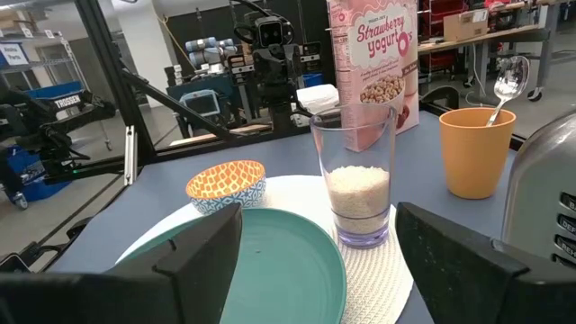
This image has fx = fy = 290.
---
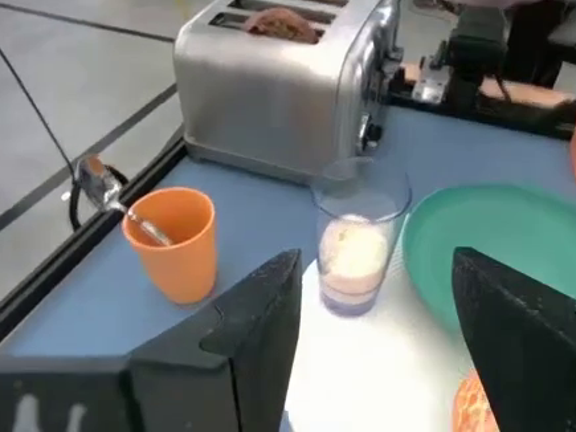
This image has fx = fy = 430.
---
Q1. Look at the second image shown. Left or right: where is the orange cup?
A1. left

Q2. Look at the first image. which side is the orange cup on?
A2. right

